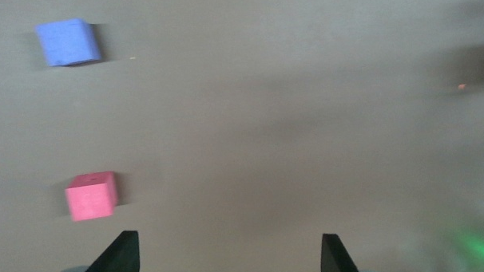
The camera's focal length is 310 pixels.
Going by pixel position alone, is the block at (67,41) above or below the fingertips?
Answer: above
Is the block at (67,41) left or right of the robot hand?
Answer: left
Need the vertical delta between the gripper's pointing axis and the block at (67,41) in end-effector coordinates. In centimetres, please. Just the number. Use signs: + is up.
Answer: +17.3
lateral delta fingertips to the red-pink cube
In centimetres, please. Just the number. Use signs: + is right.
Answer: -25.1
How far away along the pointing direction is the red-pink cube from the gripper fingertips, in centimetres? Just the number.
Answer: 33.7
